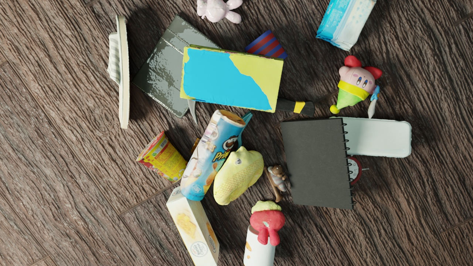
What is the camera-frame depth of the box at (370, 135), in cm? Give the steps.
Edges: (329, 118), (409, 123)
Real size across the view ≈ 19.9 cm
Size in the image = √((409 - 329)² + (123 - 118)²) = 80 px
Focal length ≈ 340 px
Distance from the camera = focal length × real size / size in the image = 340 × 19.9 / 80 = 84.6 cm
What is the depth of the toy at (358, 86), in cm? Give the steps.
Edges: (351, 55), (336, 114)
Real size across the view ≈ 14.9 cm
Size in the image = √((351 - 336)² + (114 - 55)²) = 61 px
Distance from the camera = focal length × real size / size in the image = 340 × 14.9 / 61 = 83.0 cm
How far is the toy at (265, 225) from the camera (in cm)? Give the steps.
Edges: (266, 200), (266, 244)
Real size across the view ≈ 11.5 cm
Size in the image = 244 - 200 = 44 px
Distance from the camera = focal length × real size / size in the image = 340 × 11.5 / 44 = 88.9 cm
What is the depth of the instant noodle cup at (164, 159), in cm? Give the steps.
Edges: (147, 144), (182, 174)
Real size across the view ≈ 11.9 cm
Size in the image = √((182 - 147)² + (174 - 144)²) = 46 px
Distance from the camera = focal length × real size / size in the image = 340 × 11.9 / 46 = 88.0 cm
